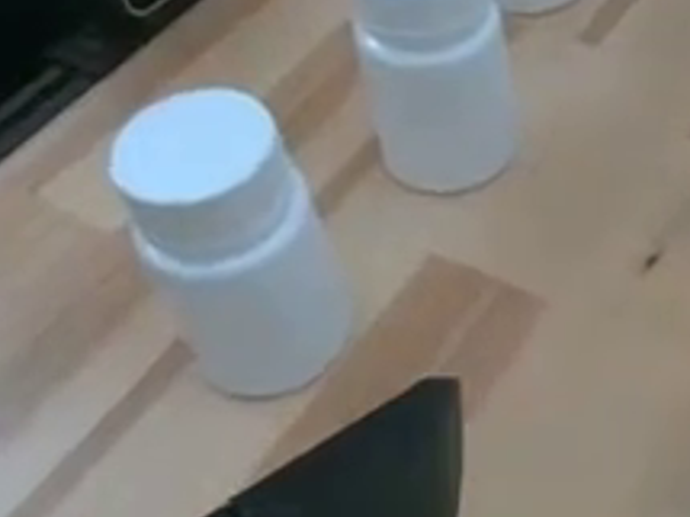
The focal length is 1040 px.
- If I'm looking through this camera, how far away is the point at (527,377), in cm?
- 26.1 cm or so.
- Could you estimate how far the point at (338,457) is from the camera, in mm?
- 87 mm from the camera.
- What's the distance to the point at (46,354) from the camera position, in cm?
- 29.8 cm, roughly.
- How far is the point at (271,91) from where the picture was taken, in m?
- Somewhere near 0.353 m.
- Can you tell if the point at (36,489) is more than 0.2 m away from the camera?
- Yes.
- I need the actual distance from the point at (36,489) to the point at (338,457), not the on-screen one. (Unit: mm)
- About 202 mm, straight-line.
